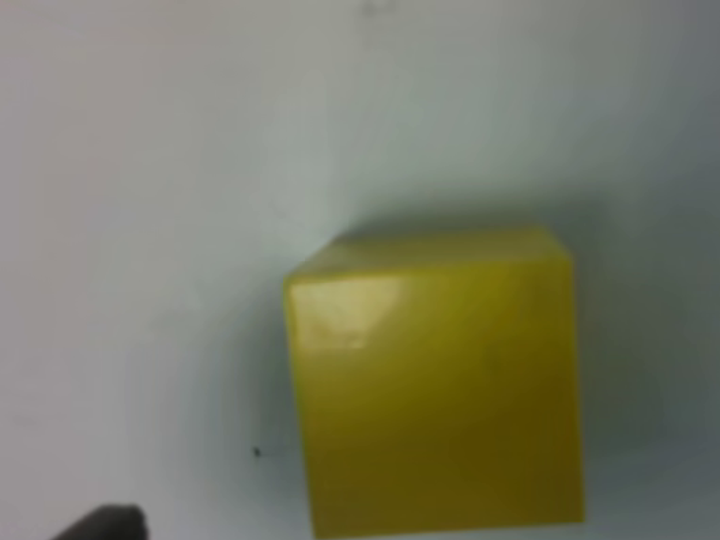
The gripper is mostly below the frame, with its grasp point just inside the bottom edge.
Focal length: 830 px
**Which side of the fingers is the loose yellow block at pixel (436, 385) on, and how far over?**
left: 0.003 m

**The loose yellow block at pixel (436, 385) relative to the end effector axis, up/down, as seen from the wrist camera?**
up: 0.021 m

